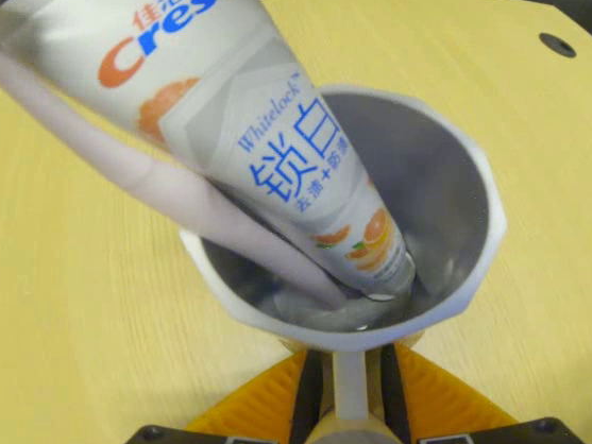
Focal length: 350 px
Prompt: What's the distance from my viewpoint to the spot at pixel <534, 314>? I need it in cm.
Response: 15

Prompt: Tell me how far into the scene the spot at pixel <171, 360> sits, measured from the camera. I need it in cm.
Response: 16

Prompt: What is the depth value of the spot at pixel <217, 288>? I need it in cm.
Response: 7

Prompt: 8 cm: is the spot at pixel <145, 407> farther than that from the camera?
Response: yes

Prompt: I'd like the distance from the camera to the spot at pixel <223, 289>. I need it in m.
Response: 0.07

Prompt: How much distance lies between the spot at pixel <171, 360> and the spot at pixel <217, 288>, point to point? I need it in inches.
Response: 5

